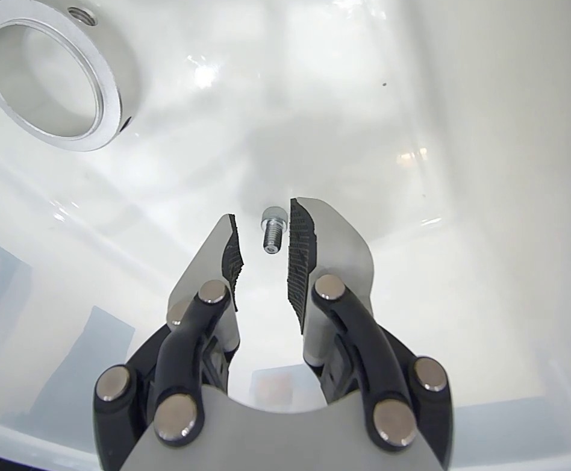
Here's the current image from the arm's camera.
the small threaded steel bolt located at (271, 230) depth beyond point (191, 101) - 2.9 cm.
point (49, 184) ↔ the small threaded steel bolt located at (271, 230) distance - 11.0 cm.
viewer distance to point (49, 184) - 13.8 cm.
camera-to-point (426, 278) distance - 16.5 cm.
